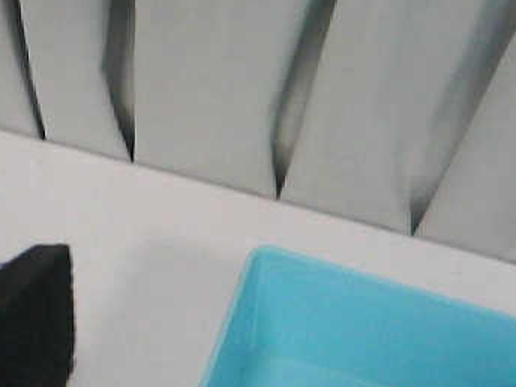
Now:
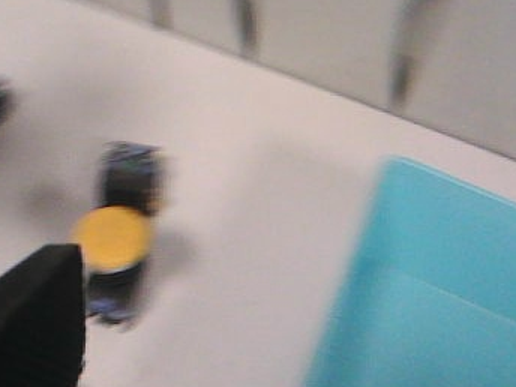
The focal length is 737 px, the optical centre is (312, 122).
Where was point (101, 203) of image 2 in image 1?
out of view
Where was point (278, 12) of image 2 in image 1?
[150, 112]
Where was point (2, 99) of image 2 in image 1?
out of view
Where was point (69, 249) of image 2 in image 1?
on the gripper
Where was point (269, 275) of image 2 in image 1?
[153, 375]
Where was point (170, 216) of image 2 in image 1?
hidden
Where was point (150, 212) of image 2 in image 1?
hidden
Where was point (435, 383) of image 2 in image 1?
out of view
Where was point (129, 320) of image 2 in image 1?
out of view
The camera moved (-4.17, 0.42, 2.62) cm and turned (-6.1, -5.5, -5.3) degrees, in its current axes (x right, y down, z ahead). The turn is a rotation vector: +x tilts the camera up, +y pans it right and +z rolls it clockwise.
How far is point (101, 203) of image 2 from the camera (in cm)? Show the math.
Match in image 1: out of view, so can't triangulate
Depth ≈ 48.5 cm
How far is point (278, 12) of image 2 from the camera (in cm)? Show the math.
Match in image 1: (150, 112)
Lens distortion: small
Corrected for the turn = (150, 112) rotated by (6.1, 5.5, 5.3) degrees = (227, 22)
Shift in x = 227 − 278 = -51 px
Pixels from centre = 227 − 312 = -85 px
Depth = (focal length × move right − pixels from centre × move ahead) / shift = (737 × (-4.17) − (-85) × 2.62) / (-51) = (-3073.29 − (-222.7)) / (-51) = -2850.59 / (-51) = 55.9 cm
